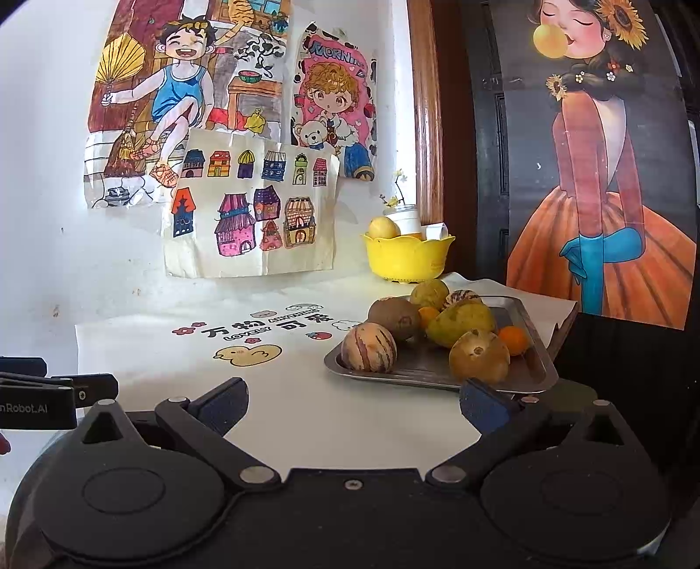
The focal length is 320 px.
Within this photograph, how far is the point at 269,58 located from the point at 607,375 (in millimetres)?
1161

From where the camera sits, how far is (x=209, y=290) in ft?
1.755

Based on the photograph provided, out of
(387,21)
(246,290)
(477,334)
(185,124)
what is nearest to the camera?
(477,334)

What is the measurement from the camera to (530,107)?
725mm

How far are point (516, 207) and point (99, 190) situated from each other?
979 mm

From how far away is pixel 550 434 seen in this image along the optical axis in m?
0.072

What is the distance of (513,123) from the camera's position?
771 millimetres

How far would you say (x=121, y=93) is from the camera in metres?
0.339

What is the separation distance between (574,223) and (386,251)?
0.555 meters

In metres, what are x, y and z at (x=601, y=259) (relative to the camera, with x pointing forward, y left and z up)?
(0.699, -0.679, 0.114)

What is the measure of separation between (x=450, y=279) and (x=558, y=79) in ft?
2.306

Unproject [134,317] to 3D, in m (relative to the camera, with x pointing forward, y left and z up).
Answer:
(0.427, 0.339, -0.025)

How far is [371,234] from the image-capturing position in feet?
2.164

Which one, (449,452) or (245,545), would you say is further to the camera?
(449,452)

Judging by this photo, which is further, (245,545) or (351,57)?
(351,57)

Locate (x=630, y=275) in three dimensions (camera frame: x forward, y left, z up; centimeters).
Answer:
(64.9, -75.4, 7.1)

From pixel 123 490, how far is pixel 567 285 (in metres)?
0.984

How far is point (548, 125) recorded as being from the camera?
0.707 m

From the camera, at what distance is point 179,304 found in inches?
19.60

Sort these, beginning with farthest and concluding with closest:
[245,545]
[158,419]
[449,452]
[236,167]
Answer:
[236,167], [449,452], [158,419], [245,545]

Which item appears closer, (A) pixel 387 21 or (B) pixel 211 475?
(B) pixel 211 475

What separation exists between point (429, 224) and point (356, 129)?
0.294 metres

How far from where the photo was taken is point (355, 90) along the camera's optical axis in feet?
2.236
